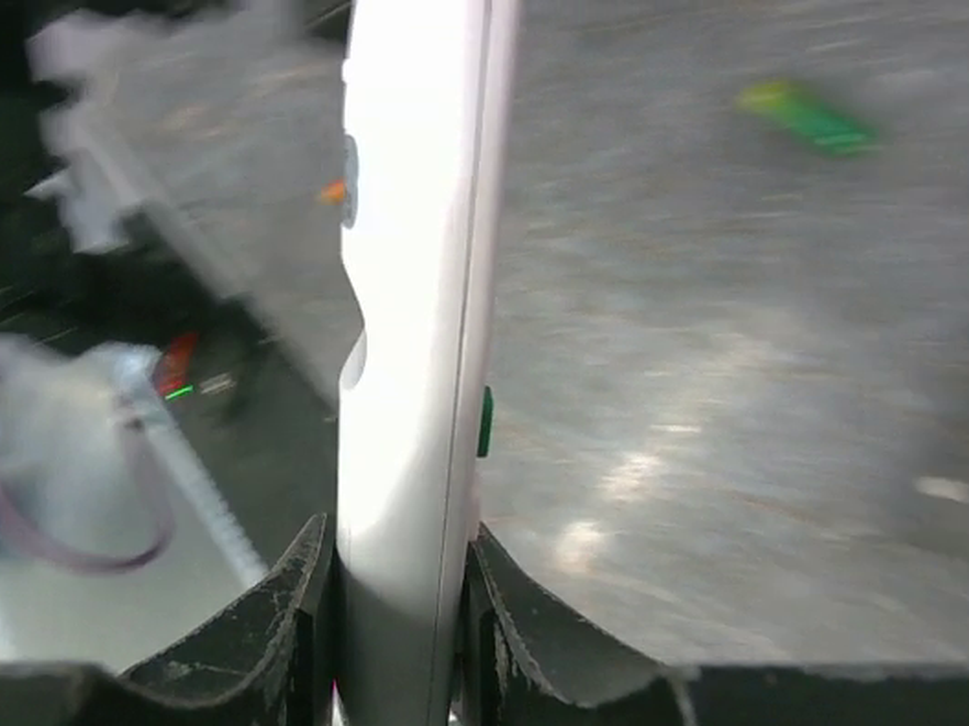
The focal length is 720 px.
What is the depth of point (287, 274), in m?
0.43
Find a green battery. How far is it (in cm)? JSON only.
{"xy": [782, 101], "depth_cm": 25.0}
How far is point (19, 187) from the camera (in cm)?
30.1
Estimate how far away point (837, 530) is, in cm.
24.0
